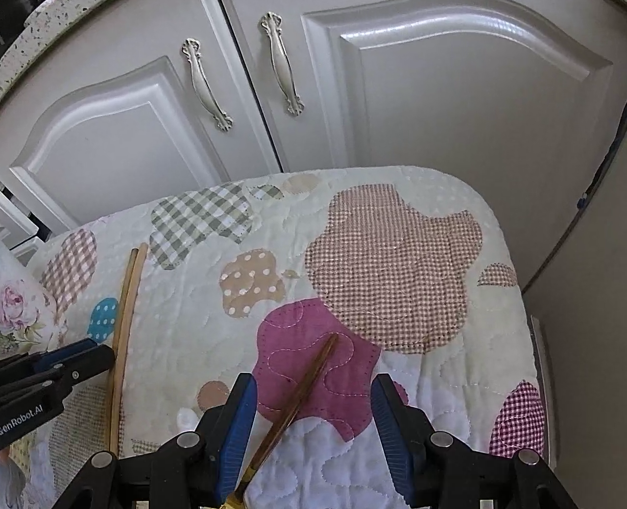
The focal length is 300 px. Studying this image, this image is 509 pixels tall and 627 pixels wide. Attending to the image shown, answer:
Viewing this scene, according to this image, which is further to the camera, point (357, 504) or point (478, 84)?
point (478, 84)

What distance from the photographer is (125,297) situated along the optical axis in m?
0.211

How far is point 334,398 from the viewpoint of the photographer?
0.146 m

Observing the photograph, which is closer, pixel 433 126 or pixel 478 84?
pixel 478 84

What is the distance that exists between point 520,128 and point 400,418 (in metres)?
0.329

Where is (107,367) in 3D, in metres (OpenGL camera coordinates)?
(-0.150, -0.075, -0.170)

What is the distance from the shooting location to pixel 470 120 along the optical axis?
262mm

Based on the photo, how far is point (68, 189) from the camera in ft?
1.075

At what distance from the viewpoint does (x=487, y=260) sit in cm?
17.4

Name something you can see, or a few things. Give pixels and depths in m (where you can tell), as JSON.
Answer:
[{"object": "patchwork quilt", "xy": [404, 262], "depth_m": 0.185}, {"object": "gold fork", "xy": [277, 436], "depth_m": 0.137}, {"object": "floral cup", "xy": [8, 301]}]

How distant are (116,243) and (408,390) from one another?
0.936 feet

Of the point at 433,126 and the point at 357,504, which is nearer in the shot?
the point at 357,504

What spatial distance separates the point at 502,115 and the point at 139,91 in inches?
14.44

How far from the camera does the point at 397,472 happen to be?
6.8 centimetres

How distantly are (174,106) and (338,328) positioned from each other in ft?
0.884

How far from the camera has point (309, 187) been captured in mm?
237

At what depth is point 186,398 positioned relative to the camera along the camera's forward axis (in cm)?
15.8

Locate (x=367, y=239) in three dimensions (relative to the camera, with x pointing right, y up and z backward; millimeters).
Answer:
(36, 10, -201)
